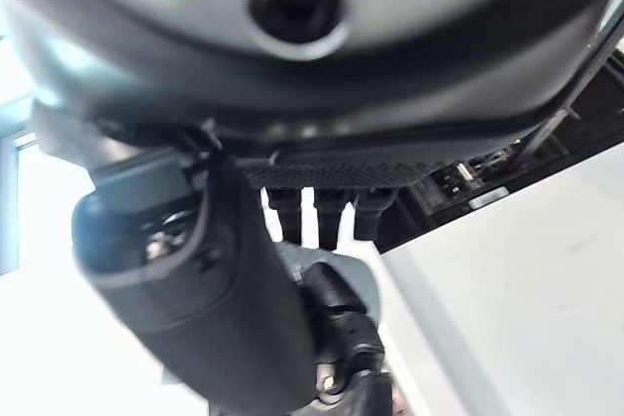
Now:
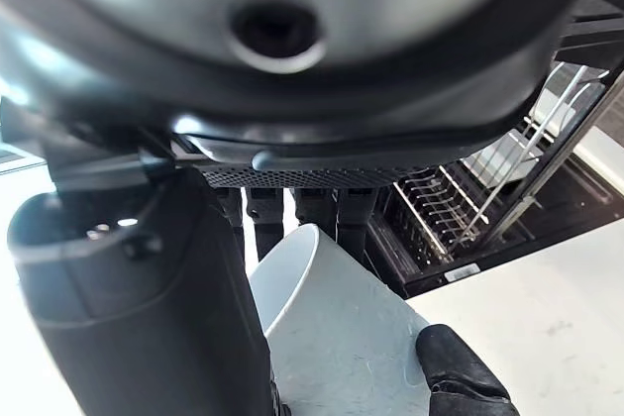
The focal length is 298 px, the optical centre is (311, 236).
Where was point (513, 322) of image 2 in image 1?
[541, 239]
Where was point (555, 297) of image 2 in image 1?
[586, 211]
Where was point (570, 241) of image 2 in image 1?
[606, 152]
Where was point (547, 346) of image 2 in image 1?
[574, 258]
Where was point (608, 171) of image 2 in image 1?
out of view
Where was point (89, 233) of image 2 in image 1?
moved
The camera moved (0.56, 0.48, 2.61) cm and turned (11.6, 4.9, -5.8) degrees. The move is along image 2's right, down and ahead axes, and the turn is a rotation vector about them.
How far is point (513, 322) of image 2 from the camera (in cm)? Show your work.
Same point in image 1: (541, 239)
Lens distortion: small
Corrected for the turn = (541, 239) rotated by (-11.6, -4.9, 5.8) degrees = (504, 320)
Parallax in x = 504 - 513 = -9 px, too small to triangulate
Estimated depth: about 38.7 cm
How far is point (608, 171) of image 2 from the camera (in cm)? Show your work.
Same point in image 1: out of view, so can't triangulate
Estimated depth: about 51.8 cm
